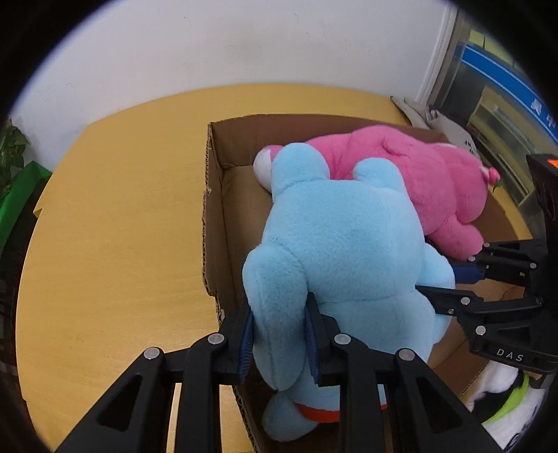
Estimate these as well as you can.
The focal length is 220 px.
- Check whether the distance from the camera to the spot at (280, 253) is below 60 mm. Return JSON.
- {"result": false}
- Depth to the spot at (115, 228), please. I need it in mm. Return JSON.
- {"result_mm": 224}
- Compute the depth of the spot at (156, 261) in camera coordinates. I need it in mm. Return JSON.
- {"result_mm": 207}
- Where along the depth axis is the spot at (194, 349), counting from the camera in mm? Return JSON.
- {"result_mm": 67}
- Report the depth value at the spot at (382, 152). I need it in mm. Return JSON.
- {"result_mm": 173}
